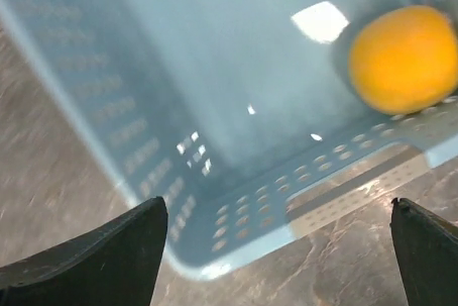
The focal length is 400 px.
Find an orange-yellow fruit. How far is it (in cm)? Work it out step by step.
Pixel: (406, 60)
Endpoints: (385, 15), (425, 107)
Apparent span = sqrt((425 - 385)^2 + (107 - 15)^2) = 100 px
Actual span ≈ 5.9 cm
Distance from the camera = focal length * actual span / apparent span = 400 * 5.9 / 100 = 23.6 cm
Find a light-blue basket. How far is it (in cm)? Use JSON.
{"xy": [162, 67], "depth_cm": 26.0}
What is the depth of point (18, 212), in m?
0.280
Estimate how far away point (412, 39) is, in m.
0.214
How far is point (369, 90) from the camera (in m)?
0.232
